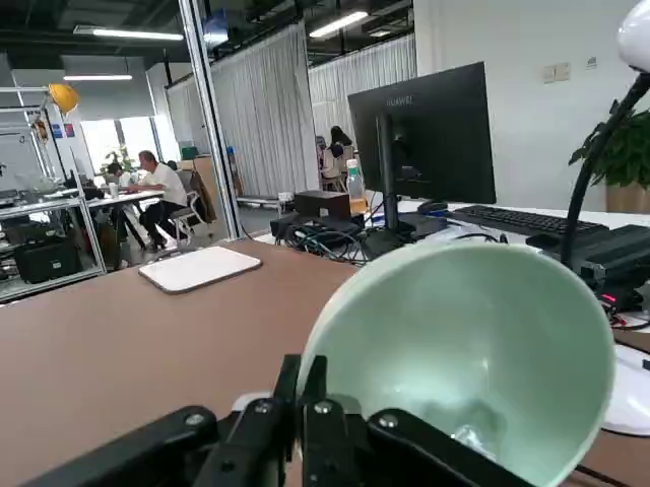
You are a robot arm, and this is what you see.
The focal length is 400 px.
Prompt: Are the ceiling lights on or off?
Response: The ceiling lights are on.

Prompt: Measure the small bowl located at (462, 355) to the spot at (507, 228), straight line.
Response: 92.8 cm

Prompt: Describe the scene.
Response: A black gripper holds a pale green bowl over a brown desktop in an office or workshop. Behind it are a monitor, a keyboard, tangled cables and a plant. People are seated in the background near long pale curtains.

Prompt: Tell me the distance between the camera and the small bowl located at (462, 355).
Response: 19.6 cm

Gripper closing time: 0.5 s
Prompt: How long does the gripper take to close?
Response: The gripper takes 0.5 s to close.

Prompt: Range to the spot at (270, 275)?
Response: 90.3 cm

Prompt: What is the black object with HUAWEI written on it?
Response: It is a computer monitor seen from behind.

